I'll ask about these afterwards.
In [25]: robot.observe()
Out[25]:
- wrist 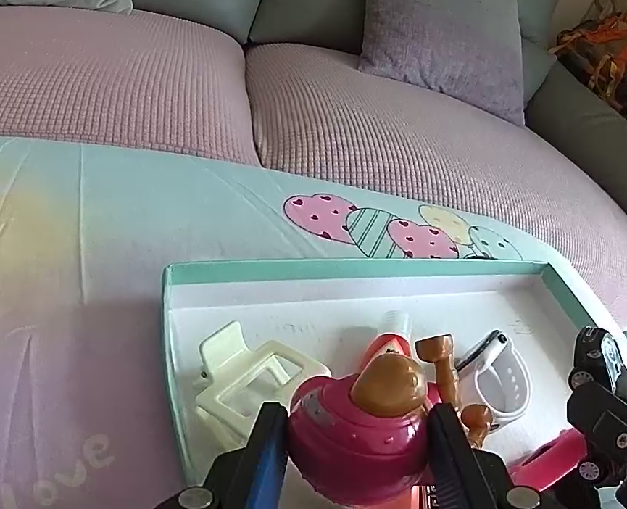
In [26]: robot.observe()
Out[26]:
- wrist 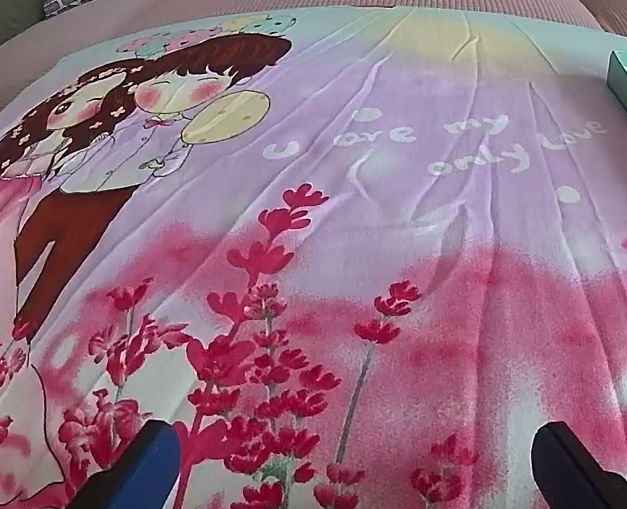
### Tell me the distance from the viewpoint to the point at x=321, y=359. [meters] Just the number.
0.158

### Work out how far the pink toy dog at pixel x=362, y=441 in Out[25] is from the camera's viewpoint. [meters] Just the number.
0.094

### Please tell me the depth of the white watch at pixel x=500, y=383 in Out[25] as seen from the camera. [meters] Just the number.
0.236

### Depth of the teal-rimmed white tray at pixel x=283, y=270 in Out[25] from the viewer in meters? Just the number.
0.234

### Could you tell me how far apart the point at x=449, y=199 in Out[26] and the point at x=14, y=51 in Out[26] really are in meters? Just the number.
1.125

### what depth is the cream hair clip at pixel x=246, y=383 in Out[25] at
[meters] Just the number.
0.176

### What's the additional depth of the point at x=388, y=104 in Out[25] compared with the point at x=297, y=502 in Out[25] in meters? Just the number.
0.481

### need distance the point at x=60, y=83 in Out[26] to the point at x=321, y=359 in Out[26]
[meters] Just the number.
0.471

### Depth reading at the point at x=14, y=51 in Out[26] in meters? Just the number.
0.828

